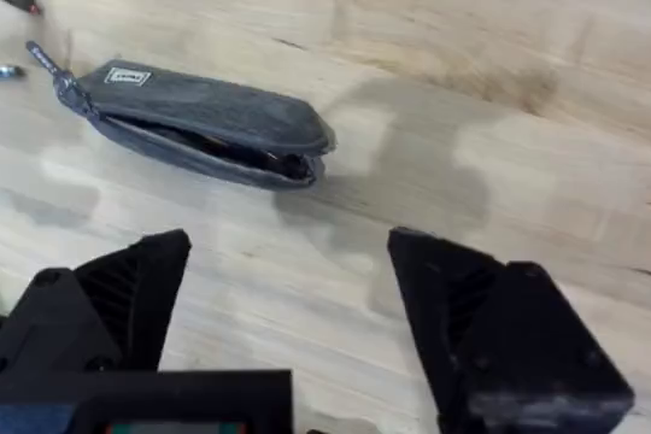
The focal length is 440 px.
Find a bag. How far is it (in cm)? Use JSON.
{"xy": [240, 133], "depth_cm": 34.0}
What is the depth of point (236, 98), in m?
0.378
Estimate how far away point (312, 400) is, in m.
0.479
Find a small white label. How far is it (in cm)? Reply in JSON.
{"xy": [119, 76], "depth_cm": 38.7}
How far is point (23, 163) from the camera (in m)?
0.469
